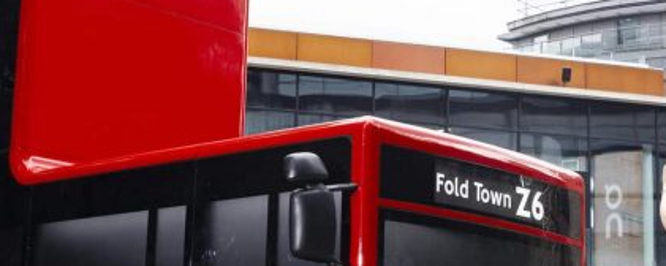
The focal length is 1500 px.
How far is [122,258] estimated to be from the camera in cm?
983

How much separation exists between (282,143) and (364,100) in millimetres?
24134

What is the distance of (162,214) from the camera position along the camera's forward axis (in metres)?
9.71

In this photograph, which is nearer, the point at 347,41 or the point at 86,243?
the point at 86,243

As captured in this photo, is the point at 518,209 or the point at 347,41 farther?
the point at 347,41

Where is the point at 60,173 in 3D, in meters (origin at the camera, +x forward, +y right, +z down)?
(10.34, -1.86, 0.28)

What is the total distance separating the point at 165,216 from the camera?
31.8 ft

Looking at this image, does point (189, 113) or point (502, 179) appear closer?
point (502, 179)

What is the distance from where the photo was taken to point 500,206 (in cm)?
963

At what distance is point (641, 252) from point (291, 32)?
9.74 m

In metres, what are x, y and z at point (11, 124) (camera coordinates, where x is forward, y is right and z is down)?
(10.63, -2.26, -0.06)

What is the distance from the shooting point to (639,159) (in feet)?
115

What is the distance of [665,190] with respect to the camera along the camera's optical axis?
4906 millimetres

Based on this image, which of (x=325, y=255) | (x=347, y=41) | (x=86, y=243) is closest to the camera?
(x=325, y=255)

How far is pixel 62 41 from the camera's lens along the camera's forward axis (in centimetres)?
1084

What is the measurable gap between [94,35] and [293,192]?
299 cm

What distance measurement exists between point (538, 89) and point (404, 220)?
26.1 metres

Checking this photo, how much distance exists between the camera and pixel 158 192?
32.1 feet

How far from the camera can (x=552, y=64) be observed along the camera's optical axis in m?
35.0

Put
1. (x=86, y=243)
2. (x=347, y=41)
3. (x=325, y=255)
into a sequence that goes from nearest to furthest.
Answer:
(x=325, y=255), (x=86, y=243), (x=347, y=41)

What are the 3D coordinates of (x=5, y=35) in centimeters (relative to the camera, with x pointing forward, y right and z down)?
(1094, -237, -70)

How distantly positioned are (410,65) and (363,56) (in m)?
1.19

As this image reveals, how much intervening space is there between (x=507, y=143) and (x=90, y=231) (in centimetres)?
2466
